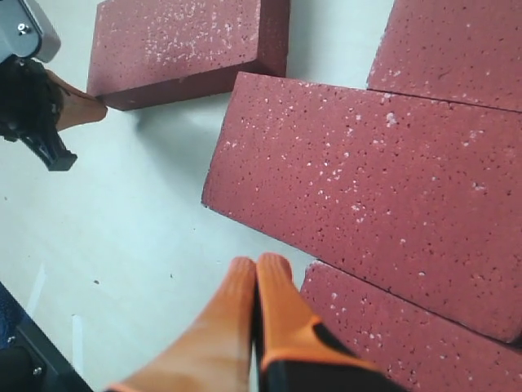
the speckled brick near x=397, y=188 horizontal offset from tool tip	9 cm right
